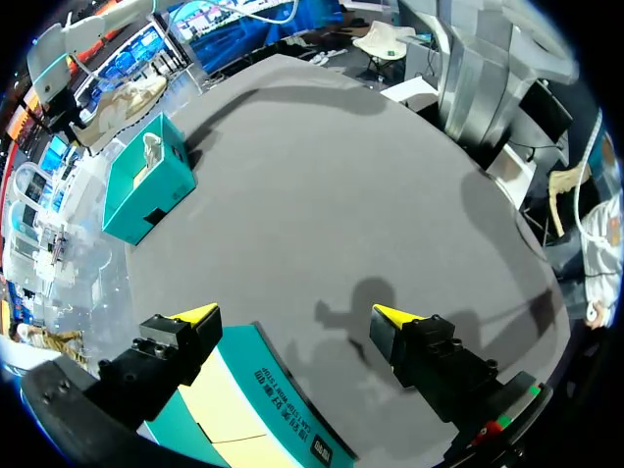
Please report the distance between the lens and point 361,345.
I'd say 30.6 centimetres.
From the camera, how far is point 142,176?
That's 59.6 centimetres.
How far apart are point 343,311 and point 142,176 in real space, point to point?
Just about 84.8 centimetres.
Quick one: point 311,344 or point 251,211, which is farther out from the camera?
My answer is point 251,211.
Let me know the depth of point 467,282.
30.0 centimetres or so.
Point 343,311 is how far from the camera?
Its depth is about 33.2 centimetres.
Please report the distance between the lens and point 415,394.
About 25.0 centimetres.
